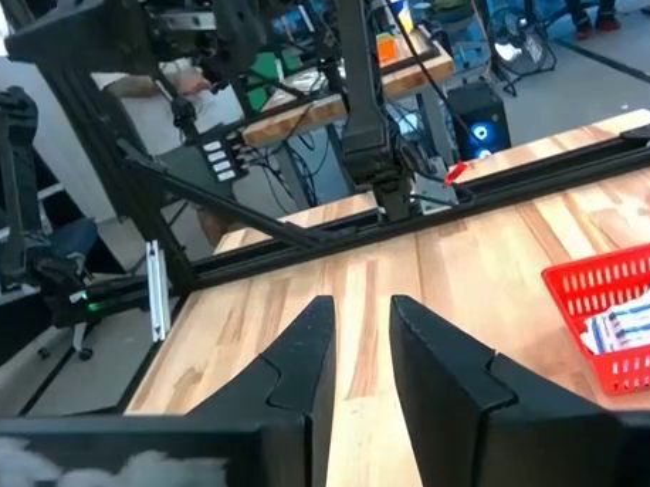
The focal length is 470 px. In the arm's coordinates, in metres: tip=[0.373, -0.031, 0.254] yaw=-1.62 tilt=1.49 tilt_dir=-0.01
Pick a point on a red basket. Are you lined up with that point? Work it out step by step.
Red basket: pixel (596, 281)
Going straight down, the gripper lands: below the image
Error right in the image ≈ 0.157 m
Error up in the image ≈ 0.264 m
Image right, in the arm's axes = (cos(yaw), sin(yaw)) = (cos(-1.62), sin(-1.62)) = (-0.049, -0.999)
Image up, in the arm's axes = (-sin(yaw), cos(yaw)) = (0.999, -0.049)
Move = error right · image right + error up · image up = 0.157 · (-0.049, -0.999) + 0.264 · (0.999, -0.049) = (0.256, -0.170) m
New position = tip + move = (0.373, -0.031) + (0.256, -0.170) = (0.629, -0.201) m
Distance to move = √(0.256² + (-0.170)²) = 0.307 m
Lined up (within 0.02 m)? 0.307 ≥ 0.02, so no
